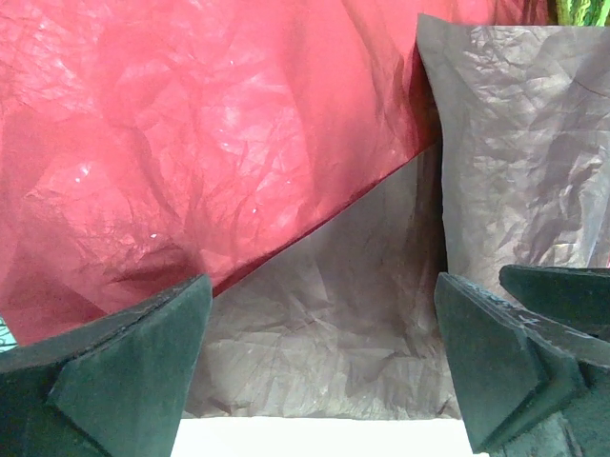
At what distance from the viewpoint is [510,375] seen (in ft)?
0.288

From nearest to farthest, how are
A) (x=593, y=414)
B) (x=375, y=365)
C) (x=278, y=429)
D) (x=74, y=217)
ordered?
(x=593, y=414) < (x=74, y=217) < (x=278, y=429) < (x=375, y=365)

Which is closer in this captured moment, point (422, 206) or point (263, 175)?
point (263, 175)

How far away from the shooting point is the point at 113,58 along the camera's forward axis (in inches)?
5.22

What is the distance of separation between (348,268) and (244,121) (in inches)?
3.20

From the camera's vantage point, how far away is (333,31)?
0.182 meters

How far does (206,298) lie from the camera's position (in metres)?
0.150

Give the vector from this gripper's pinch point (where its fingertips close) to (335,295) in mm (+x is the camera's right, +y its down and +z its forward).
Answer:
(9, 11, 41)

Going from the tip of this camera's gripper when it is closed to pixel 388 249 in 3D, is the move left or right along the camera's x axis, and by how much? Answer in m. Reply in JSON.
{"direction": "right", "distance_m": 0.037}

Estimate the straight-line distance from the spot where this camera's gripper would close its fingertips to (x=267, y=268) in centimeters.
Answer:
2.9

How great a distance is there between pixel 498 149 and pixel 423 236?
0.072 meters

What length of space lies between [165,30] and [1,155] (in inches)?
2.53

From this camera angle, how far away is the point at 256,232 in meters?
0.165

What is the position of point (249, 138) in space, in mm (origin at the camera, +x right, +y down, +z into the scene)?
(-21, -35, 160)

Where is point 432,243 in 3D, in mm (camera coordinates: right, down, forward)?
(71, 8, 224)

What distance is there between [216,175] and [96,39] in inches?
2.20

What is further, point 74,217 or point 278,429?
point 278,429

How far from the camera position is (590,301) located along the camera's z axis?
0.179 m

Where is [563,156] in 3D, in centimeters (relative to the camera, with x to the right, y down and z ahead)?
(16.0, -4.5, 24.4)

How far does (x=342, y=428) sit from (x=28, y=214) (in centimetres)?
16.4

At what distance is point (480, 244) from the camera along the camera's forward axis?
0.757 feet

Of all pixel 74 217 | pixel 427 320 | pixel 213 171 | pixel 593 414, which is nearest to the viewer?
pixel 593 414

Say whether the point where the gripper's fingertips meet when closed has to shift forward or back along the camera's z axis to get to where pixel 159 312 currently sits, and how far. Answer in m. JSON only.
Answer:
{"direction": "back", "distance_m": 0.039}

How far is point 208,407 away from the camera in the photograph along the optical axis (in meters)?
0.158

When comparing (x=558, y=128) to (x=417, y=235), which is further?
(x=558, y=128)

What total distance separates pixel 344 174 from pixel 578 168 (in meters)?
0.164

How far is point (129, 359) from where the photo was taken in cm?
9.4
